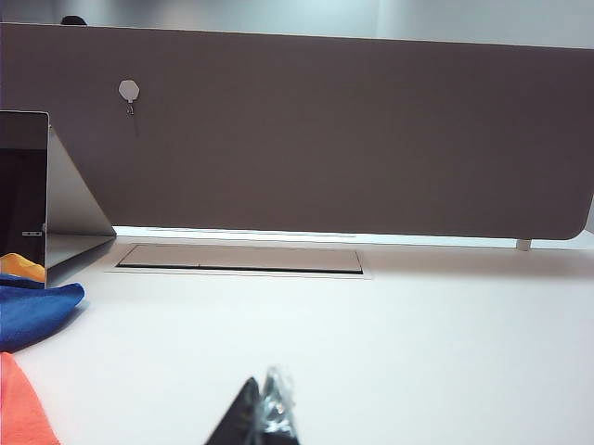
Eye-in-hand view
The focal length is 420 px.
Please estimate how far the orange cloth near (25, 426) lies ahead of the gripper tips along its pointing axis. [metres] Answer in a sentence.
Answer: The orange cloth near (25, 426) lies ahead of the gripper tips, along the gripper axis, by 0.119 m.
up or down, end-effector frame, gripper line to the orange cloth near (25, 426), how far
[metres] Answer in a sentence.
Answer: In end-effector coordinates, the vertical delta from the gripper's pointing axis to the orange cloth near (25, 426) is 0.211 m down.
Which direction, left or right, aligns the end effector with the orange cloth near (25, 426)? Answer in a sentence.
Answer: The lateral correction needed for the orange cloth near (25, 426) is to the left.
